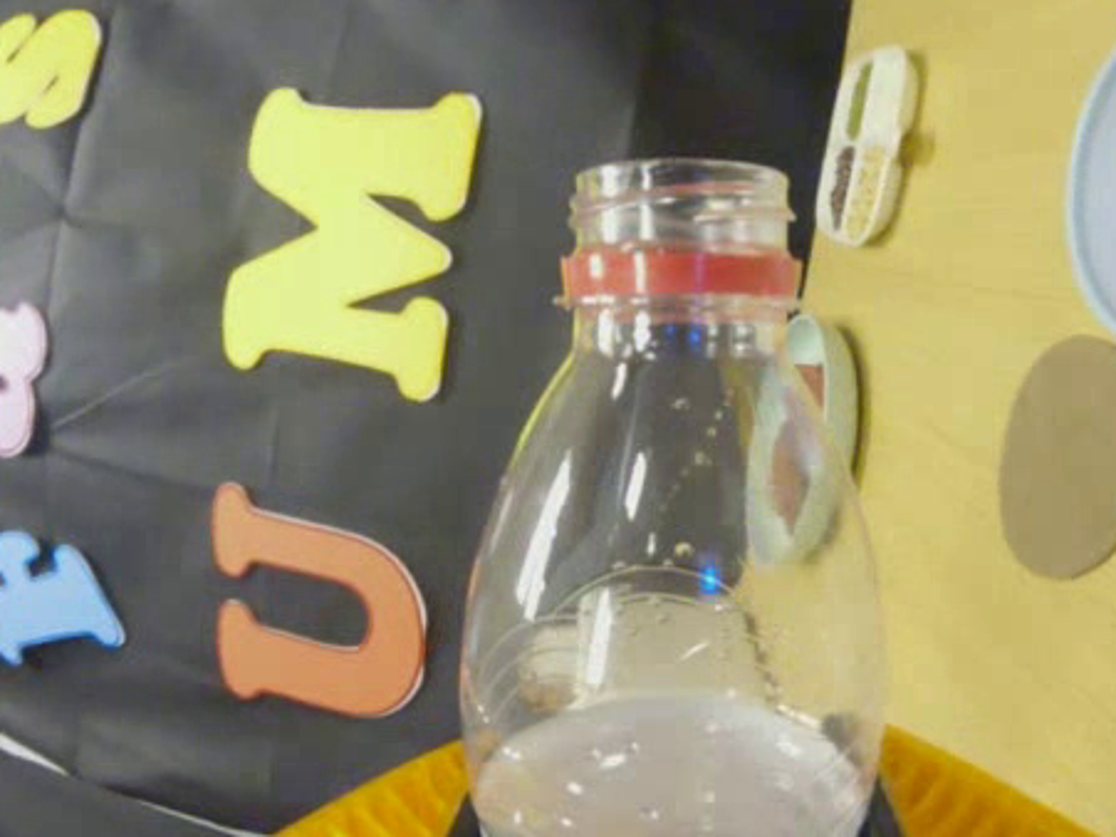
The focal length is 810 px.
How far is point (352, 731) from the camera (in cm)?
92.0
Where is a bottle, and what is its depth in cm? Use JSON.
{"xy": [674, 662], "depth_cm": 9.2}
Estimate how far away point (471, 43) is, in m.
0.746
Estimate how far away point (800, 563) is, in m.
0.095
